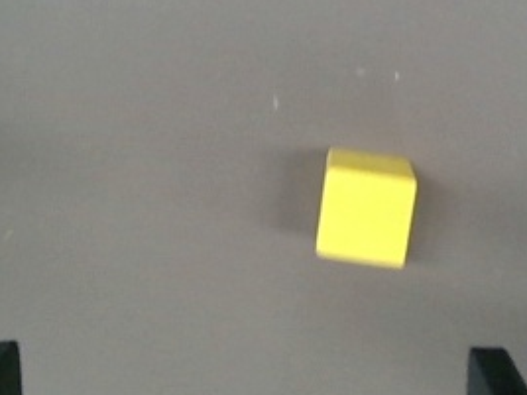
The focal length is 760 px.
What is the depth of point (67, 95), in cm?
47.1
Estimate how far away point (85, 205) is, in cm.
48.0
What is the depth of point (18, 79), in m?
0.47
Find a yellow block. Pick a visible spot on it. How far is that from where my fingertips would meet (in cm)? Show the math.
Where the fingertips would meet: at (251, 366), depth ~ 16.4 cm
Yellow block: at (368, 189), depth ~ 40.6 cm
Ahead = object depth - fingertip depth = 40.6 - 16.4 = 24.2 cm
Right of the fingertips ~ 4.6 cm
Down from the fingertips ~ -0.6 cm
Total distance = sqrt(ahead**2 + right**2 + down**2) = sqrt(24.2**2 + 4.6**2 + (-0.6)**2) = 24.6 cm
